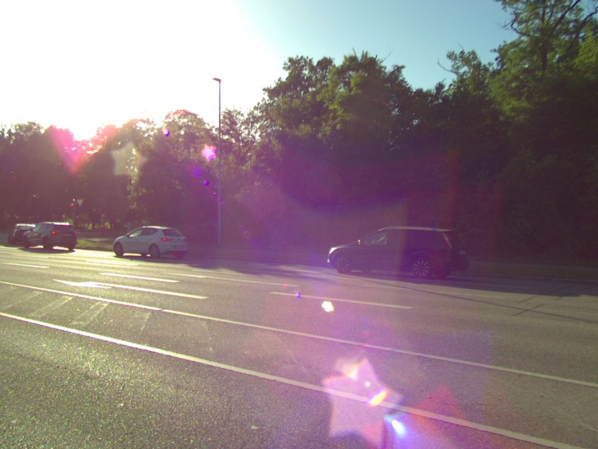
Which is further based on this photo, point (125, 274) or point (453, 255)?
point (453, 255)

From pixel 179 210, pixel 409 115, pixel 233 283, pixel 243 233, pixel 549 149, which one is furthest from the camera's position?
pixel 179 210

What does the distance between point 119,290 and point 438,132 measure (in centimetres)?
2150

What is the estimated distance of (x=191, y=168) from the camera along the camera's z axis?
135 ft

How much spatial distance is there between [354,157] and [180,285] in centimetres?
2649

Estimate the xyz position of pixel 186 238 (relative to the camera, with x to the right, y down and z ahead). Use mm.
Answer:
(-5154, 610, 23827)

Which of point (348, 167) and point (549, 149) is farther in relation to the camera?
point (348, 167)

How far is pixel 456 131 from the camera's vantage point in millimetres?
27363

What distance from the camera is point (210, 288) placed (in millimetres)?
10992

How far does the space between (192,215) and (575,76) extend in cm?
2740

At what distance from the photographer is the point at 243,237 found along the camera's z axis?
32.4 meters

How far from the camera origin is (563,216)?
22.6 meters

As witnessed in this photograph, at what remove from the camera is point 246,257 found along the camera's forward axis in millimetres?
24685

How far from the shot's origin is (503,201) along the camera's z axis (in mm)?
23948

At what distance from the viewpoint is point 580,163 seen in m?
24.0

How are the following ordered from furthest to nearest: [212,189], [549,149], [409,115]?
1. [212,189]
2. [409,115]
3. [549,149]

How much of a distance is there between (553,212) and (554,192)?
0.76 meters

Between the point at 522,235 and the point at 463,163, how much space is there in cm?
536

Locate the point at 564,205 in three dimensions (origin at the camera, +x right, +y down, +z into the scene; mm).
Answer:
(10563, -795, 23031)

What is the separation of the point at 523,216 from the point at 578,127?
508 centimetres

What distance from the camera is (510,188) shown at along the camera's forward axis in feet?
76.2

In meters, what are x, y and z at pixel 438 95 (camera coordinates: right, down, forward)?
(7.14, -6.53, 28.64)

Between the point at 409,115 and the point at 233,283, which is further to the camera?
the point at 409,115
